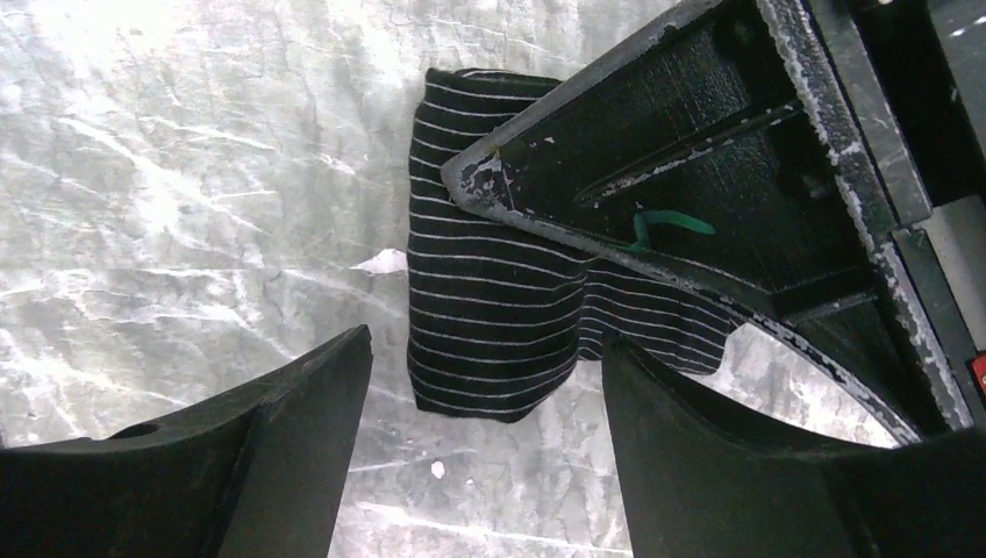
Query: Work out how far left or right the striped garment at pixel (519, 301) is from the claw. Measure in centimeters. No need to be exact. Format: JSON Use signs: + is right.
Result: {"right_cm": 1}
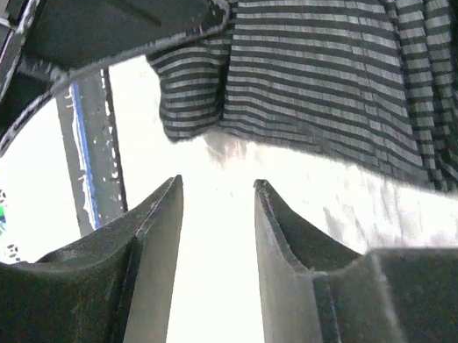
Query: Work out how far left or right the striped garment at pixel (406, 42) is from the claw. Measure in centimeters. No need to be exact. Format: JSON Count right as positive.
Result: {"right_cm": 6}
